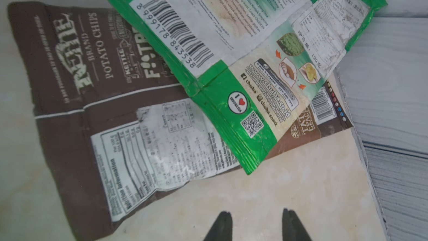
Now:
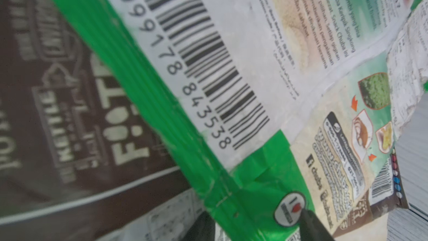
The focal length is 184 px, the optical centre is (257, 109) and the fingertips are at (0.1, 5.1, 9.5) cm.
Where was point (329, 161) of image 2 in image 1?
[260, 80]
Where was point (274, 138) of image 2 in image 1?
[218, 63]
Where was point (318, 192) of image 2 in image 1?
[254, 95]
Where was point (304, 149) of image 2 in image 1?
[238, 70]
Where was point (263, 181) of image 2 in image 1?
[215, 84]
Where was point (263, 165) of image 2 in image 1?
[213, 75]
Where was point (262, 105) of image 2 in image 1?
[208, 48]
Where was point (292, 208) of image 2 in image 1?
[238, 101]
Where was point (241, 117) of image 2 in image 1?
[198, 53]
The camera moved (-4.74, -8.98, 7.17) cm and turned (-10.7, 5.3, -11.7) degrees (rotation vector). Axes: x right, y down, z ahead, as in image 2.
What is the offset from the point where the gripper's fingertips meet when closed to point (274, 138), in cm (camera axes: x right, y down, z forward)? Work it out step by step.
Same point in image 1: (218, 63)
Lens distortion: small
Without the rotation = (218, 63) rotated by (10.7, -5.3, 11.7) degrees = (211, 13)
Shift in y = 13 - 138 = -125 px
Pixels from centre = 13 - 109 = -96 px
Depth = (focal length · move down - pixels from centre · move ahead) / shift = (184 · (-8.98) - (-96) · 7.17) / (-125) = (-1652.32 - (-688.32)) / (-125) = -964 / (-125) = 7.7 cm
Right of the camera = (x - centre x) · depth / focal length = (274 - 257) · 7.7 / 184 = 0.7 cm
Down from the camera = (y - centre y) · depth / focal length = (138 - 109) · 7.7 / 184 = 1.2 cm
From the fingertips = (right, down, depth) - fingertips = (0.7, 1.2, 7.7) - (0.1, 5.1, 9.5) = (0.6, -3.9, -1.8) cm
Would the fingertips close on that exact spot? no
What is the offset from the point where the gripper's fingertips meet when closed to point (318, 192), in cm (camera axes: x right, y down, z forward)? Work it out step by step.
Same point in image 1: (254, 95)
Lens distortion: small
Without the rotation = (254, 95) rotated by (10.7, -5.3, 11.7) degrees = (243, 57)
Shift in y = 57 - 192 = -135 px
Pixels from centre = 57 - 109 = -52 px
Depth = (focal length · move down - pixels from centre · move ahead) / shift = (184 · (-8.98) - (-52) · 7.17) / (-135) = (-1652.32 - (-372.84)) / (-135) = -1279.48 / (-135) = 9.5 cm
Right of the camera ≈ 3.1 cm
Down from the camera ≈ 4.0 cm
From the fingertips = (right, down, depth) - fingertips = (3.1, 4.0, 9.5) - (0.1, 5.1, 9.5) = (3.0, -1.1, 0.0) cm
Would the fingertips close on that exact spot? maybe
